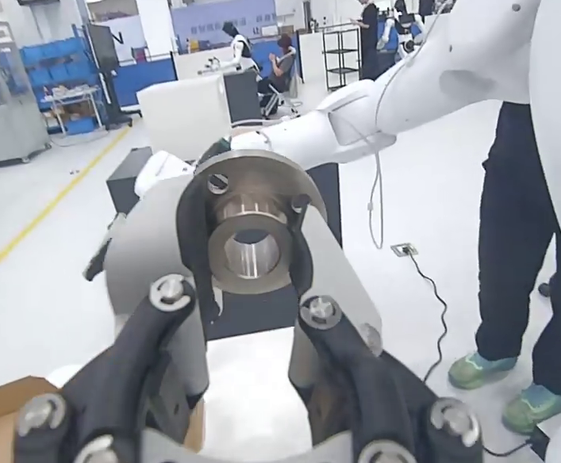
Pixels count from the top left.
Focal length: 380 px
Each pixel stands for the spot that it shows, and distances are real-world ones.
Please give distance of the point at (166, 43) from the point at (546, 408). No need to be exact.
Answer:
6.69 metres
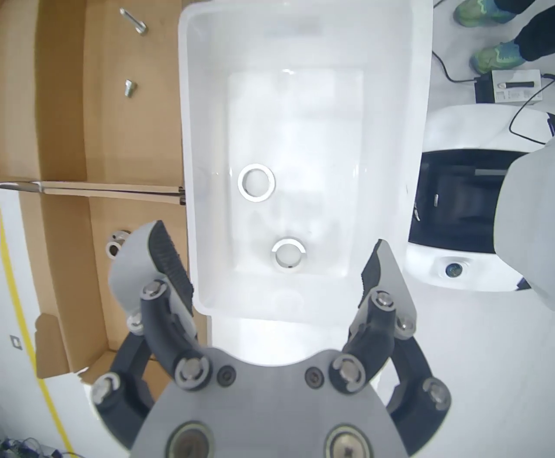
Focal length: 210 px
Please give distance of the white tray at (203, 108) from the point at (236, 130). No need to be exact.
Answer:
0.06 metres
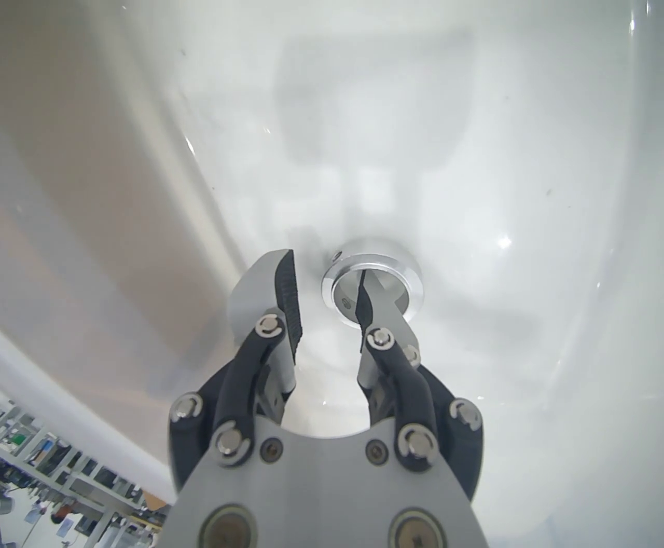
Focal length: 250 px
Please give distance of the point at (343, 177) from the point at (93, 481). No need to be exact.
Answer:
4.25 metres
